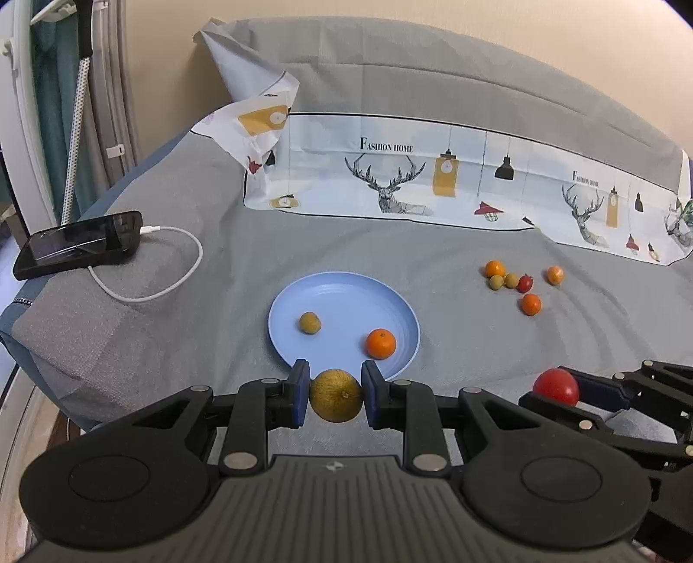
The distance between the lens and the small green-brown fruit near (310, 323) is 41cm.
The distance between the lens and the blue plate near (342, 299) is 46cm.
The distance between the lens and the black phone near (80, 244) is 25cm.
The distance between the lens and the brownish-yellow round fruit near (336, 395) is 13cm.
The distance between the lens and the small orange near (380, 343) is 39cm.
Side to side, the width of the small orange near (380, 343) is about 4cm.
